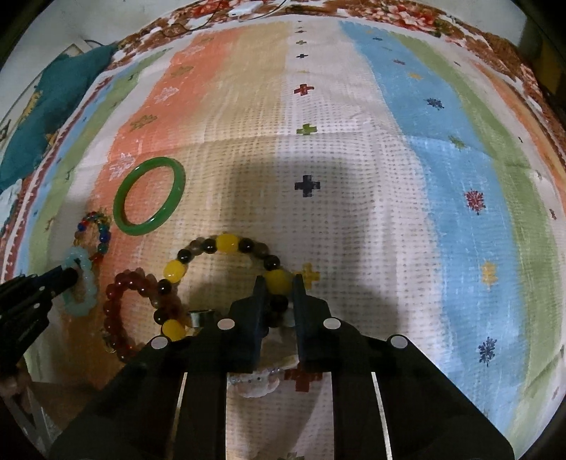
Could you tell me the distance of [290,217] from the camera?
13.3cm

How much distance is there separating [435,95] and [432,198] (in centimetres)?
16.4

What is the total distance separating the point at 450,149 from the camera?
0.140m

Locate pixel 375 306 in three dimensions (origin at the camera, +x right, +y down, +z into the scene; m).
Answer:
(0.052, 0.041, 0.107)

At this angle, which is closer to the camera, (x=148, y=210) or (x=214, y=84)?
(x=148, y=210)

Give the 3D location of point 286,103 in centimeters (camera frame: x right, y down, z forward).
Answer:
(0.4, -11.9, 17.7)

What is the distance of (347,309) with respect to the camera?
10.9 cm

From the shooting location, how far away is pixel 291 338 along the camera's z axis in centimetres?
10.8

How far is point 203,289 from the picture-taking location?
0.123 m

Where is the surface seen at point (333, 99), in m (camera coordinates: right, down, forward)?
(0.048, -0.124, 0.173)

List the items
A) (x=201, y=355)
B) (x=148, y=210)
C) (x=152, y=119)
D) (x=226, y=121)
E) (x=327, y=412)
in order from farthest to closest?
(x=152, y=119), (x=226, y=121), (x=148, y=210), (x=327, y=412), (x=201, y=355)

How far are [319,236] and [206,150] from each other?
118 mm

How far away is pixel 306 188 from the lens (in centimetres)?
13.9

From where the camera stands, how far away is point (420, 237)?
11.7 cm

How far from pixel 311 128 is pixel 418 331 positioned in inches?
6.41

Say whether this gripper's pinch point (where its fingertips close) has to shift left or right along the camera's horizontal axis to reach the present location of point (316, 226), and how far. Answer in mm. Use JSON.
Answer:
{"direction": "right", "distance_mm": 19}

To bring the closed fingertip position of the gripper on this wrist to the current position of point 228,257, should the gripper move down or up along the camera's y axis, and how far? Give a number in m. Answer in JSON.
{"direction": "up", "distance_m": 0.021}

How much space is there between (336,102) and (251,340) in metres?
0.197

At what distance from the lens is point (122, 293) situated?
0.412 feet

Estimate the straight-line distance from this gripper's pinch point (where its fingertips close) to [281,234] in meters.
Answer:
0.035

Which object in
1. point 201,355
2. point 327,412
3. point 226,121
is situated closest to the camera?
point 201,355

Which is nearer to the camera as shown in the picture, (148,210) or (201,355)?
(201,355)

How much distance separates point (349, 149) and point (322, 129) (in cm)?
3.0

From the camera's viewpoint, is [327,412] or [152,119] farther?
[152,119]

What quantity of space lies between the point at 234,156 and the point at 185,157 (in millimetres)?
47

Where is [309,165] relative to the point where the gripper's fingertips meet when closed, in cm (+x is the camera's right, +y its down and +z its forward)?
(1.8, -8.3, 1.7)

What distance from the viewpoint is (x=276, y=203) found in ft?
0.452
